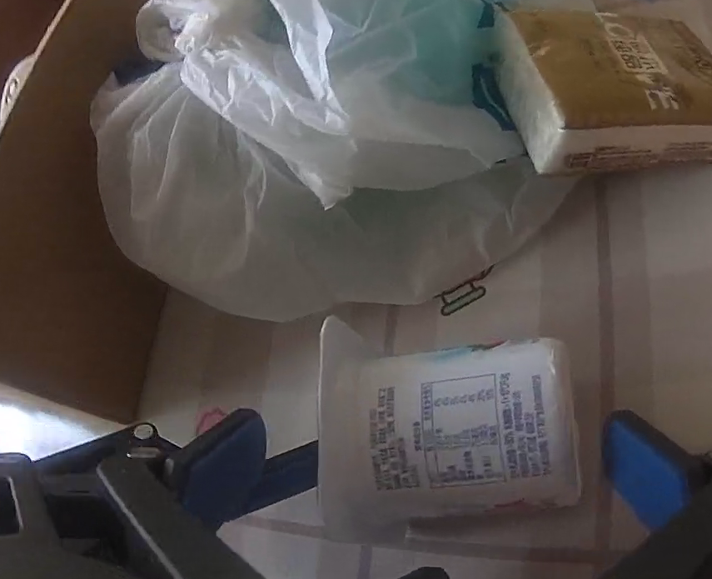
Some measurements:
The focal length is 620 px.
Operator: Give me the range from the camera to the spot at pixel column 224, row 276. Reply in plain English.
Robot: It's about 9.2in away.
Operator: which of the spot at pixel column 102, row 364 and the spot at pixel column 331, row 186 does the camera see from farther away
Reply in plain English.
Robot: the spot at pixel column 102, row 364
Operator: How much further away from here is the spot at pixel column 62, row 45 than the spot at pixel column 259, row 1? Reply in plain English.
Robot: By about 2.0in.
